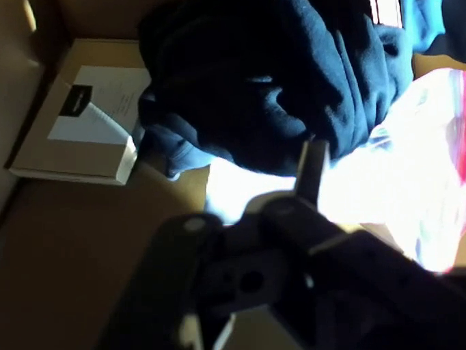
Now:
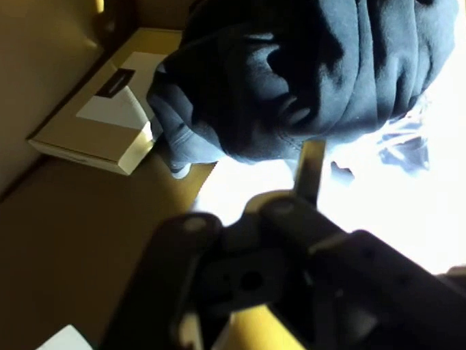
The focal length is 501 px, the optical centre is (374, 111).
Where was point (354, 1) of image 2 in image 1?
[338, 52]
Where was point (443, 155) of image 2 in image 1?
[402, 144]
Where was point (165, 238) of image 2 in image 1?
on the gripper
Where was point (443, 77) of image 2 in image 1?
[403, 96]
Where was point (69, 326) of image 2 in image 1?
hidden
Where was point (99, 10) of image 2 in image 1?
[32, 29]
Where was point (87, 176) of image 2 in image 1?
[79, 191]
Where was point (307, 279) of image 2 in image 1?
on the gripper
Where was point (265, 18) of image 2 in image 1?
[251, 59]
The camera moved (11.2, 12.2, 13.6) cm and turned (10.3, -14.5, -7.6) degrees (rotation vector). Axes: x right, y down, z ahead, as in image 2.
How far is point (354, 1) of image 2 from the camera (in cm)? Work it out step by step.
Match in image 1: (338, 52)
Lens distortion: small
Without the rotation = (338, 52) rotated by (-10.3, 14.5, 7.6) degrees = (468, 147)
Disparity in y = 147 - 1 = 146 px
Pixels from centre = 147 - 111 = 36 px
Depth = (focal length * move down - pixels from centre * move ahead) / disparity = (501 * 12.2 - 36 * 13.6) / 146 = (6112.2 - 489.6) / 146 = 5622.6 / 146 = 38.5 cm
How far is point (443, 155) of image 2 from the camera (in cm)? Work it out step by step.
Match in image 1: (402, 144)
Lens distortion: small
Without the rotation = (402, 144) rotated by (-10.3, 14.5, 7.6) degrees = (525, 253)
Disparity in y = 253 - 155 = 98 px
Pixels from centre = 253 - 111 = 142 px
Depth = (focal length * move down - pixels from centre * move ahead) / disparity = (501 * 12.2 - 142 * 13.6) / 98 = (6112.2 - 1931.2) / 98 = 4181 / 98 = 42.7 cm
